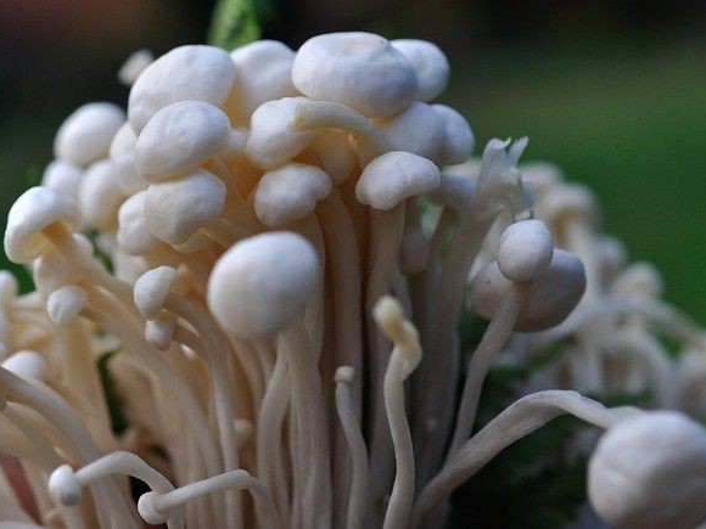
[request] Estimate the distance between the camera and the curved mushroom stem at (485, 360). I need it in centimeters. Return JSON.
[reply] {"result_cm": 16.5}
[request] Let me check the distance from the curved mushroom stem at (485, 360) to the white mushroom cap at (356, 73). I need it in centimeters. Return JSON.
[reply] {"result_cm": 3.5}
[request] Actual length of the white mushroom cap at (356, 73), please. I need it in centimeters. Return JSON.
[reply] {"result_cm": 1.3}
